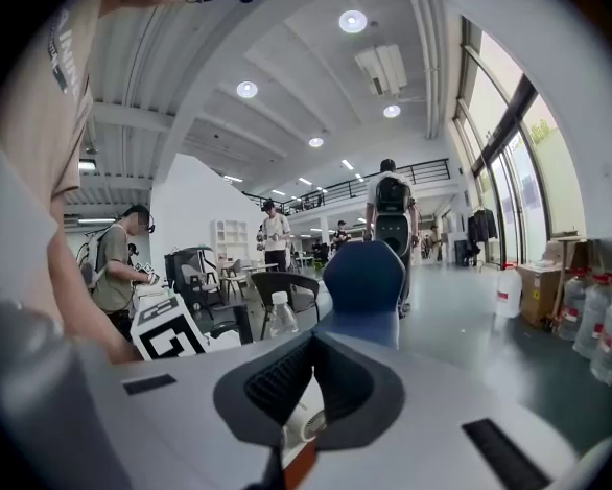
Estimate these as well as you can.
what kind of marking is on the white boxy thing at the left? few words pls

a black and white blocky marker pattern

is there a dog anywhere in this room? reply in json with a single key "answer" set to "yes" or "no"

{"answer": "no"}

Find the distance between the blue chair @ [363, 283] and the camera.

about 0.80 m

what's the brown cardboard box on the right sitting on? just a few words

the floor

